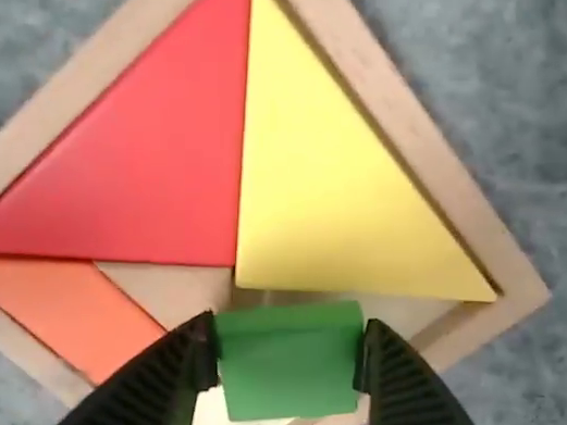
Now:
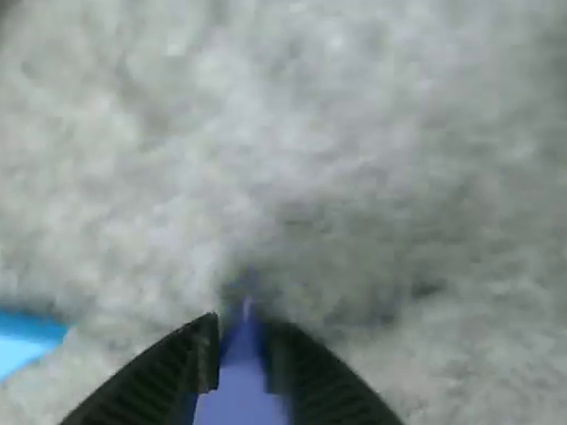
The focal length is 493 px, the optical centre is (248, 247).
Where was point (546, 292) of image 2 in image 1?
out of view
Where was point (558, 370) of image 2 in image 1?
out of view
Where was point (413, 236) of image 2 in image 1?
out of view
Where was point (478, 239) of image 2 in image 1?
out of view
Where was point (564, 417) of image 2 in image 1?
out of view
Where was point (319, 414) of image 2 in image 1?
on the gripper
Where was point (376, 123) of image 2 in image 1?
out of view
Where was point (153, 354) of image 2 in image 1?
on the gripper
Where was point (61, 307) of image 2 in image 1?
out of view
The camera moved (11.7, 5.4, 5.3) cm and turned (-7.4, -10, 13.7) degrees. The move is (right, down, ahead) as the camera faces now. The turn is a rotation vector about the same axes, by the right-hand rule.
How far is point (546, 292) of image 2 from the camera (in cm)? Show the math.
Match in image 1: out of view, so can't triangulate
Depth by eye ~ 11.0 cm
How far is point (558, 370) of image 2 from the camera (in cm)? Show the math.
Match in image 1: out of view, so can't triangulate
Depth by eye ~ 12.0 cm
